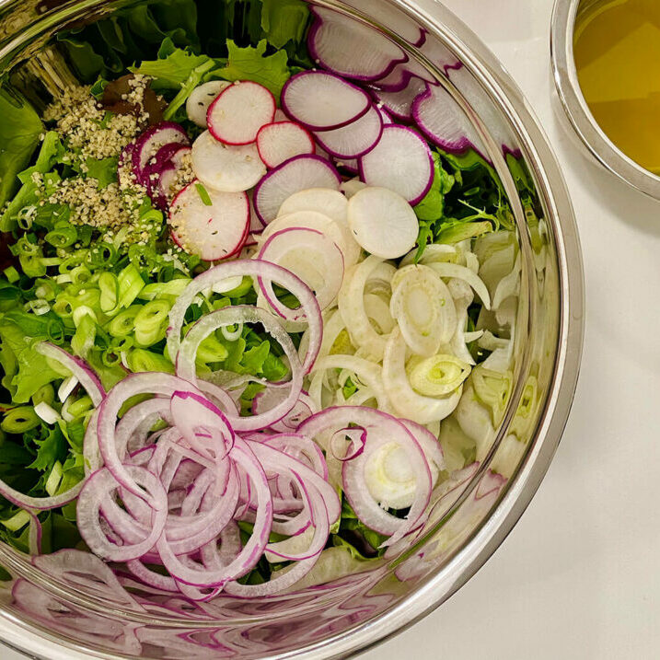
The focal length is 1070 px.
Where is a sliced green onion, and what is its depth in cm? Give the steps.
Pixel: (436, 375)
Opposite edges: (408, 376), (468, 373)
Span in the image = √((468 − 408)² + (376 − 373)²) = 60 px
Actual span ≈ 2.6 cm
Depth = focal length × actual span / span in the image = 1070 × 2.6 / 60 = 46.4 cm
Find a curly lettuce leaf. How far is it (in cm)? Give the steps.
Pixel: (175, 67)
Opposite edges: (131, 71), (219, 63)
Span in the image = √((219 − 131)² + (71 − 63)²) = 88 px
Actual span ≈ 3.8 cm
Depth = focal length × actual span / span in the image = 1070 × 3.8 / 88 = 46.2 cm
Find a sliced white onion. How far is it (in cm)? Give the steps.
Pixel: (406, 391)
Opposite edges: (385, 351), (436, 420)
Span in the image = √((436 − 385)² + (420 − 351)²) = 86 px
Actual span ≈ 3.6 cm
Depth = focal length × actual span / span in the image = 1070 × 3.6 / 86 = 44.8 cm
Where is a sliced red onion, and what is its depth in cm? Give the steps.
Pixel: (355, 467)
Opposite edges: (342, 408), (411, 529)
Span in the image = √((411 − 342)² + (529 − 408)²) = 139 px
Actual span ≈ 5.9 cm
Depth = focal length × actual span / span in the image = 1070 × 5.9 / 139 = 45.4 cm
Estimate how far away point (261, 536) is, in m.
0.447
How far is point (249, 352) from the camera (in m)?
0.459
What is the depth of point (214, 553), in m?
0.454
